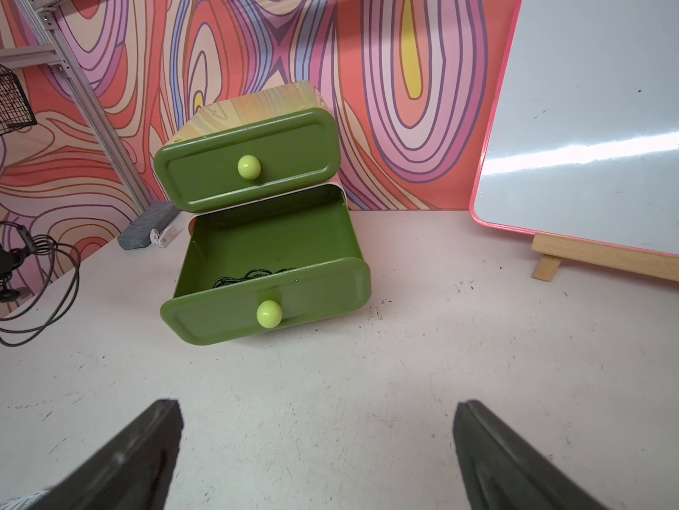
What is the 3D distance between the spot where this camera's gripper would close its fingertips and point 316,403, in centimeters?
22.2

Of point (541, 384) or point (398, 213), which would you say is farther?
point (398, 213)

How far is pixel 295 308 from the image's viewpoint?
0.941 feet

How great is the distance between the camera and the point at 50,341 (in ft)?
1.43

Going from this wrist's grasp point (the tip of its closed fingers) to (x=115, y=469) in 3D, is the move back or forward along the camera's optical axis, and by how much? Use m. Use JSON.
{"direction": "back", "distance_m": 0.032}

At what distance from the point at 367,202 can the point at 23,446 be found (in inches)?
23.65

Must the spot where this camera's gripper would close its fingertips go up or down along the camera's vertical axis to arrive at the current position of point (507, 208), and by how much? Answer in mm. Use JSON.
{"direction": "up", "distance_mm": 106}

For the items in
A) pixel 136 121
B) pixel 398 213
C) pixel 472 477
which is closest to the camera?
pixel 472 477

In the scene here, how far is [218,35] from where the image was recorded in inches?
20.18

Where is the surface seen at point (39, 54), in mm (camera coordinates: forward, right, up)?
(553, -628, 391)

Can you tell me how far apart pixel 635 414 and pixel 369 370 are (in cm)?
22.0

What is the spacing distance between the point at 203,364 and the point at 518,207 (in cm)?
43.8

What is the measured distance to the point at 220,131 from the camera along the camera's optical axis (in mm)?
298

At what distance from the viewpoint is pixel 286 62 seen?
508 millimetres

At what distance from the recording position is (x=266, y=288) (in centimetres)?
26.6

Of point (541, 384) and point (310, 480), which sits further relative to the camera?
point (541, 384)

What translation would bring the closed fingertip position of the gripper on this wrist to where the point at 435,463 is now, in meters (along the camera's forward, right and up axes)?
(0.148, 0.084, -0.111)

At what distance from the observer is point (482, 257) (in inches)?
16.59

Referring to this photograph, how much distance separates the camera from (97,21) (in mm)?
553

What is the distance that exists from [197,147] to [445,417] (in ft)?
1.16

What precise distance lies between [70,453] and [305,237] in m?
0.34

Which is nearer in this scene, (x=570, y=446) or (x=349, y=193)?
(x=570, y=446)

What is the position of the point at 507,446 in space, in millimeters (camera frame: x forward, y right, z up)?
(74, 42, -44)

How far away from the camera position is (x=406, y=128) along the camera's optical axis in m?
0.51

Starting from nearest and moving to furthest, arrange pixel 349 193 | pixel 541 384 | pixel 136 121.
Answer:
1. pixel 541 384
2. pixel 349 193
3. pixel 136 121

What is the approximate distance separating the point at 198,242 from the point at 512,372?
1.239ft

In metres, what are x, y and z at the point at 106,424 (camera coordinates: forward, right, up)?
(0.310, -0.267, -0.181)
